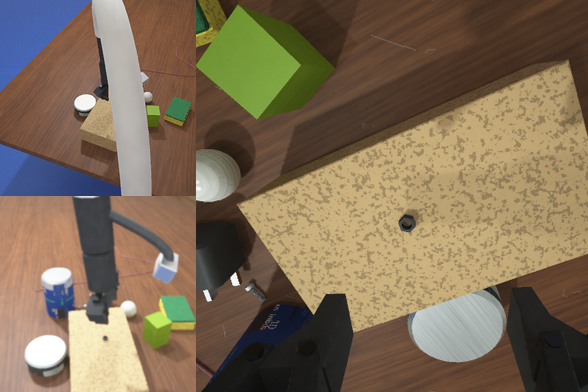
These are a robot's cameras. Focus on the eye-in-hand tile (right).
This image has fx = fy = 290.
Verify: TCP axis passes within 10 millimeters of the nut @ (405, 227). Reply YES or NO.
NO
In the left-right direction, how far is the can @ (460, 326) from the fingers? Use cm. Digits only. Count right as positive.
3.0
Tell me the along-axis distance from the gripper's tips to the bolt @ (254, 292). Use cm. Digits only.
12.9
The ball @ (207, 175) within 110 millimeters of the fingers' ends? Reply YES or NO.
NO
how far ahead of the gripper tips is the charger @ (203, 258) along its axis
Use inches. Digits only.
3.9
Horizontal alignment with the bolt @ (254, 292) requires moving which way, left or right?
left
